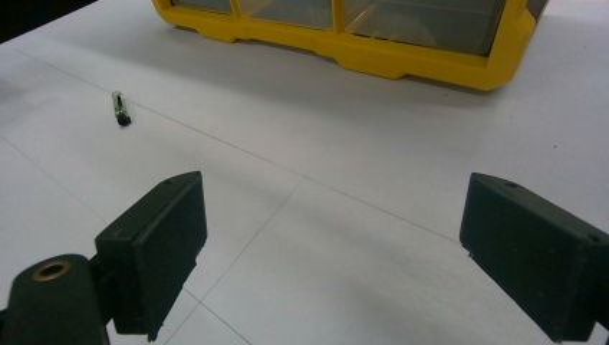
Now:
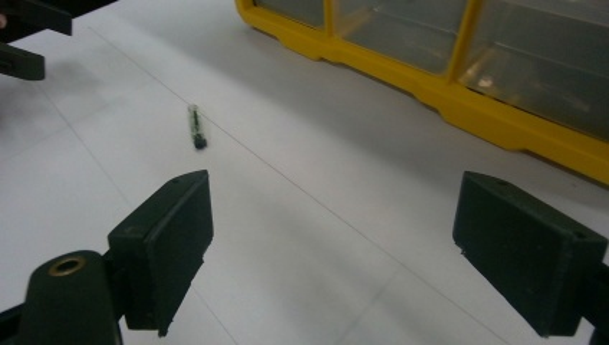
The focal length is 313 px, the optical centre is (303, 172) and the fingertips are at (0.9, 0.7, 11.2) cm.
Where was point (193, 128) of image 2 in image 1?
[116, 109]
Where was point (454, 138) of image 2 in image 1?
[352, 80]
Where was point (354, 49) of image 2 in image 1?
[259, 23]
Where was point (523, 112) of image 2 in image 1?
[402, 44]
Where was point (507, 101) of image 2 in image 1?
[388, 38]
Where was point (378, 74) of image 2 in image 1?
[284, 41]
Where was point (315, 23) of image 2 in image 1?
[225, 9]
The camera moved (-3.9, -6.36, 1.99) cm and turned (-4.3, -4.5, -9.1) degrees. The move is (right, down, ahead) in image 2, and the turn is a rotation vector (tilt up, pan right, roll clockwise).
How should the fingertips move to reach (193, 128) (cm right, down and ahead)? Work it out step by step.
Same point in image 1: (116, 109)
Lens distortion: small
Corrected for the turn = (116, 109) rotated by (4.3, 4.5, 9.1) degrees = (158, 61)
Disparity in y = 61 - 128 = -67 px
Pixels from centre = 61 - 172 = -111 px
Depth = (focal length · move down - pixels from centre · move ahead) / disparity = (313 · (-6.36) - (-111) · 1.99) / (-67) = (-1990.68 - (-220.89)) / (-67) = -1769.79 / (-67) = 26.4 cm
Right of the camera = (x - centre x) · depth / focal length = (193 - 303) · 26.4 / 313 = -9.3 cm
Down from the camera = (y - centre y) · depth / focal length = (128 - 172) · 26.4 / 313 = -3.7 cm
From the fingertips = (right, down, depth) - fingertips = (-9.3, -3.7, 26.4) - (0.9, 0.7, 11.2) = (-10.2, -4.4, 15.2) cm
Between the fingers? no
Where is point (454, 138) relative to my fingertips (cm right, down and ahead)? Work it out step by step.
Same point in image 1: (352, 80)
Lens distortion: small
Corrected for the turn = (352, 80) rotated by (4.3, 4.5, 9.1) degrees = (396, 63)
Disparity in y = 63 - 138 = -75 px
Pixels from centre = 63 - 172 = -109 px
Depth = (focal length · move down - pixels from centre · move ahead) / disparity = (313 · (-6.36) - (-109) · 1.99) / (-75) = (-1990.68 - (-216.91)) / (-75) = -1773.77 / (-75) = 23.7 cm
Right of the camera = (x - centre x) · depth / focal length = (454 - 303) · 23.7 / 313 = 11.4 cm
Down from the camera = (y - centre y) · depth / focal length = (138 - 172) · 23.7 / 313 = -2.6 cm
From the fingertips = (right, down, depth) - fingertips = (11.4, -2.6, 23.7) - (0.9, 0.7, 11.2) = (10.5, -3.3, 12.5) cm
Between the fingers? no
